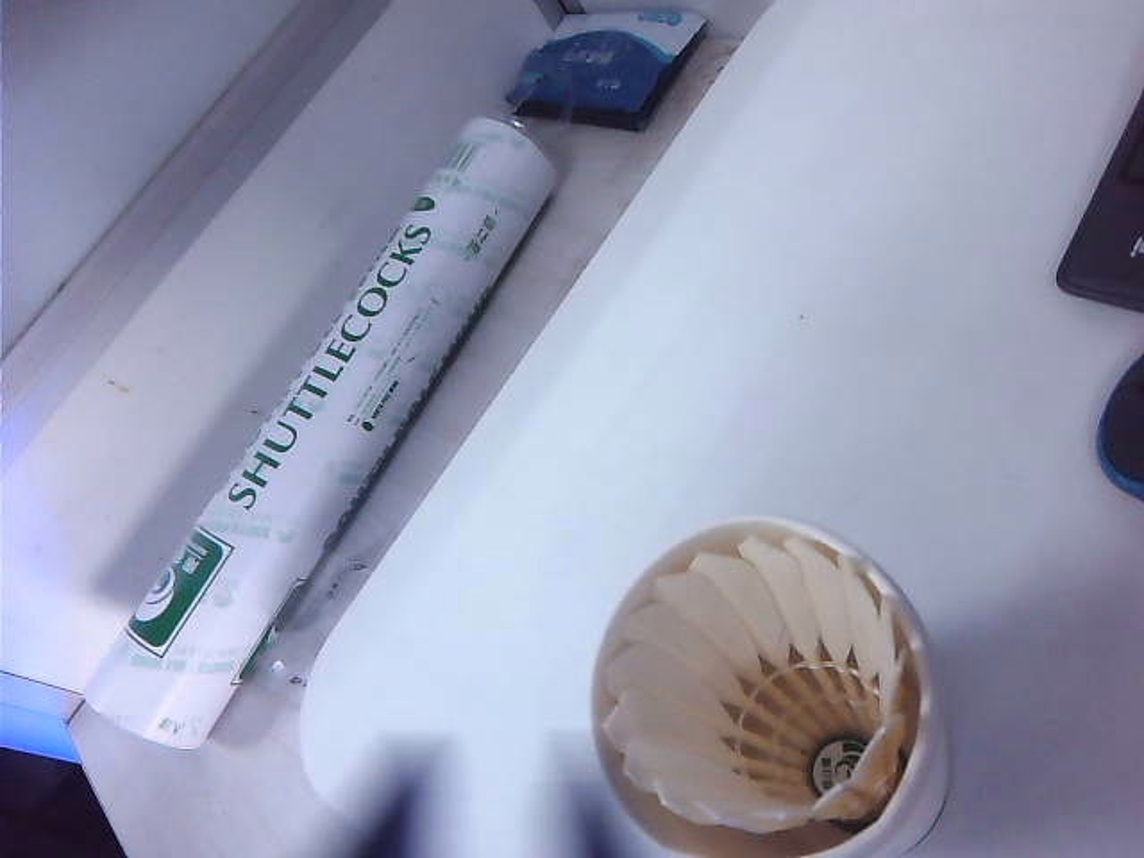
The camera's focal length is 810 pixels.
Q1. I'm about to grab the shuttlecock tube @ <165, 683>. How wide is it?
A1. 63 millimetres

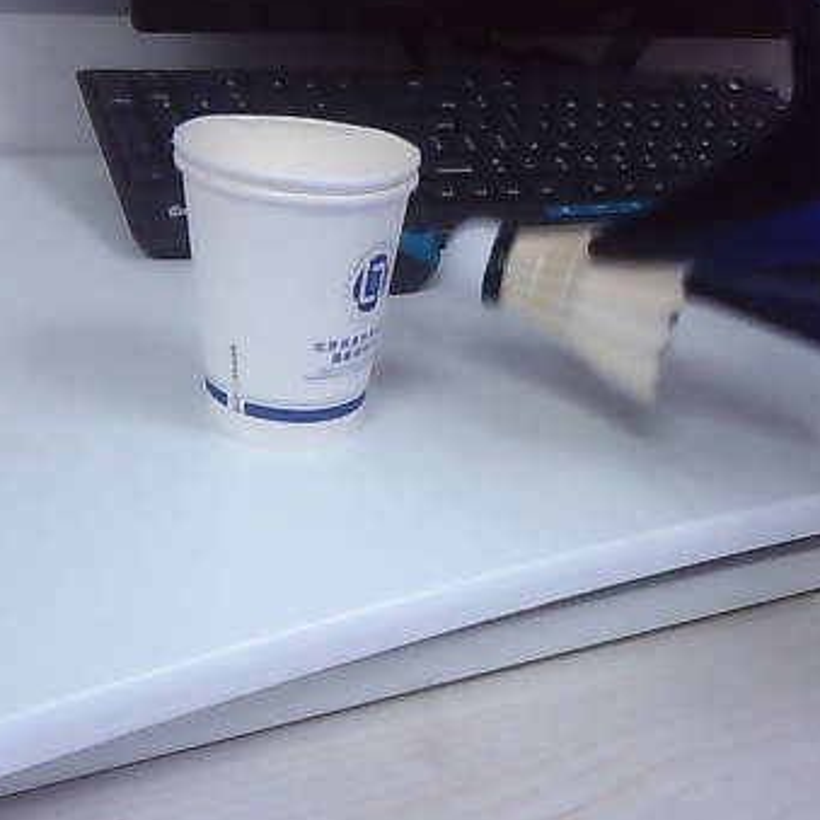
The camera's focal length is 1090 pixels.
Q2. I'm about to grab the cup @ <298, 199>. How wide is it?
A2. 59 millimetres

